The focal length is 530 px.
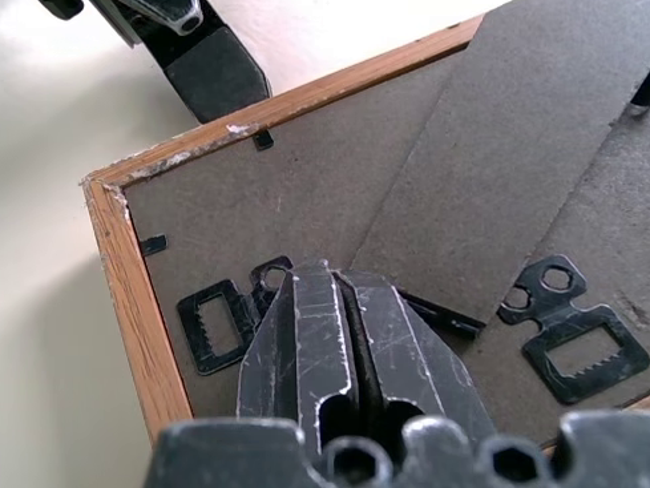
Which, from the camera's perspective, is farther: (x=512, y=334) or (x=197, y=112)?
(x=197, y=112)

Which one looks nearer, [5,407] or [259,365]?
[259,365]

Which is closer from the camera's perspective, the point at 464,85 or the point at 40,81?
the point at 464,85

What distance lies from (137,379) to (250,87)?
11.2cm

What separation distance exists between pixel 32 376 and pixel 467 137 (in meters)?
0.133

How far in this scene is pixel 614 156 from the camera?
129 mm

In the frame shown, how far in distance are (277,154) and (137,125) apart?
88 millimetres

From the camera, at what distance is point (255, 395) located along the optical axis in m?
0.066

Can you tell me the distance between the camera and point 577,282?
4.46 inches

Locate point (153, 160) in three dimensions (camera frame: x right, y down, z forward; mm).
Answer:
(-48, -24, 146)

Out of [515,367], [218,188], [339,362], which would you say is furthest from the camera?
[218,188]

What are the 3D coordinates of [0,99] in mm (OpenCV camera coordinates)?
(-140, -63, 220)

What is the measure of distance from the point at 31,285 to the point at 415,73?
0.133 metres

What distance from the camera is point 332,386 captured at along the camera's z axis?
64mm

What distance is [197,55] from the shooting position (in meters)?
0.182

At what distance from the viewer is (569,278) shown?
0.374 ft

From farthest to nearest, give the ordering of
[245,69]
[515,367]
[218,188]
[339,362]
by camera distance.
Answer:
1. [245,69]
2. [218,188]
3. [515,367]
4. [339,362]

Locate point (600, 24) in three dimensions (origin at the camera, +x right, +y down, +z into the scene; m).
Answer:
(0.068, -0.054, 0.135)

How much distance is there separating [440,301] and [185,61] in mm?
124

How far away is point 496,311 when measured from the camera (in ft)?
0.367

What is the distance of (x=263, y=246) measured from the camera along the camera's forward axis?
128mm

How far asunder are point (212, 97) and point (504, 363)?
13.0 cm

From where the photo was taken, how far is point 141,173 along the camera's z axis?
14.4cm
